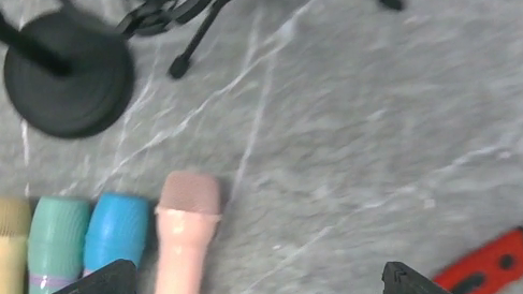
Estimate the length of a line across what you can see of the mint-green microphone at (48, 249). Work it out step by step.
Real span ≈ 4.1 cm
Edges: (28, 246), (81, 254)
Apparent span = sqrt((81 - 28)^2 + (254 - 246)^2) = 54 px
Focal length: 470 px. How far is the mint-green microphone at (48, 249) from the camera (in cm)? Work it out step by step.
Distance = focal length * real span / apparent span = 470 * 4.1 / 54 = 35.7 cm
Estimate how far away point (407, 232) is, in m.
0.38
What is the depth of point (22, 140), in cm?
39.9
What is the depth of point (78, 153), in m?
0.40
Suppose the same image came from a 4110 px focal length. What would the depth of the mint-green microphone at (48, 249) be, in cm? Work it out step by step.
Distance = focal length * real span / apparent span = 4110 * 4.1 / 54 = 312.1 cm
